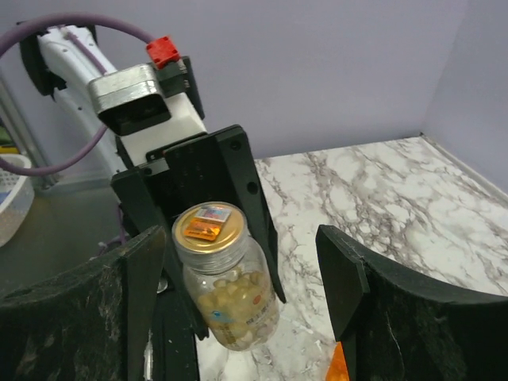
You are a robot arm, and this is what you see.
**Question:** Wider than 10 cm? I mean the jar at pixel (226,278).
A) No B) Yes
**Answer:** A) No

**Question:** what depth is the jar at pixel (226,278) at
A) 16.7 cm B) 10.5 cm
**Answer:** A) 16.7 cm

